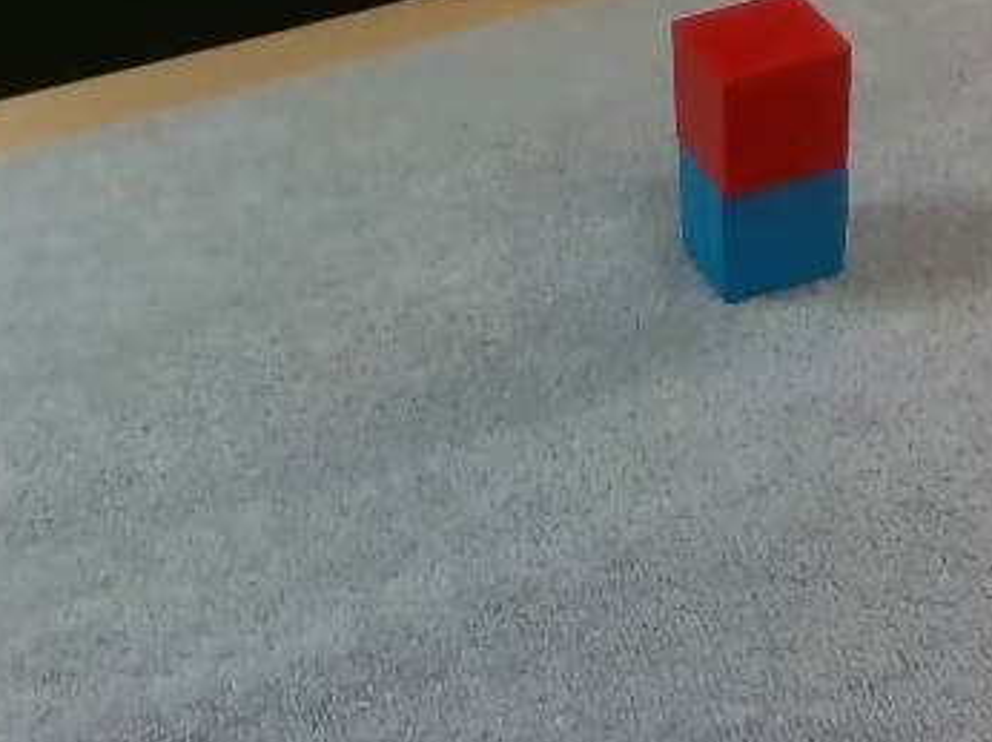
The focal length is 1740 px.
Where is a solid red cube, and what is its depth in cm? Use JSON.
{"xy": [764, 64], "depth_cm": 49.3}
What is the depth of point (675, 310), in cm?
54.2
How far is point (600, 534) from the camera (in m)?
0.472
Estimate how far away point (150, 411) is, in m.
0.537
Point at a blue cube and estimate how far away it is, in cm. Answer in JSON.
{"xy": [784, 236], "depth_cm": 53.0}
